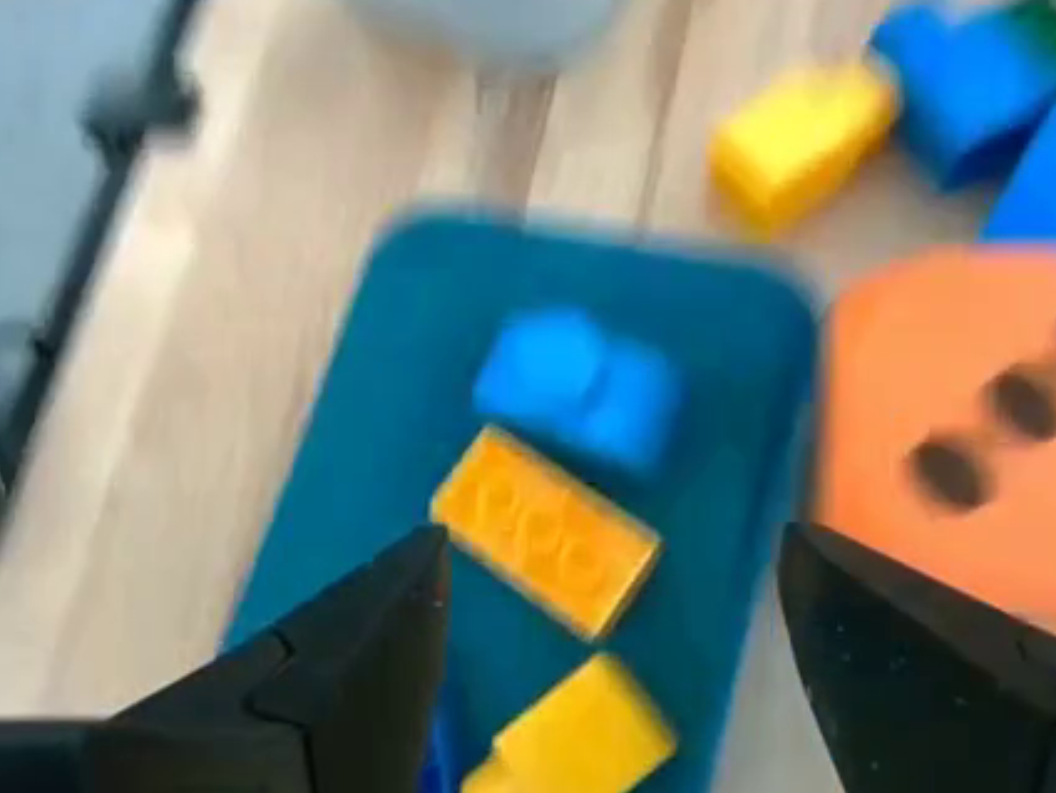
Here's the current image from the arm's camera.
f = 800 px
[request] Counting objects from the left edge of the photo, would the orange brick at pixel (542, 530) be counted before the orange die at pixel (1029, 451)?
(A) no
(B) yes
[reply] (B) yes
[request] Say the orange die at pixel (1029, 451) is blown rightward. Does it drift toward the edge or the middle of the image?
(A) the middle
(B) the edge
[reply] (B) the edge
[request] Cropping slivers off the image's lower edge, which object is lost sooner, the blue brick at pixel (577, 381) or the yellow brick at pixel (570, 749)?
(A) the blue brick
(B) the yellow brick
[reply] (B) the yellow brick
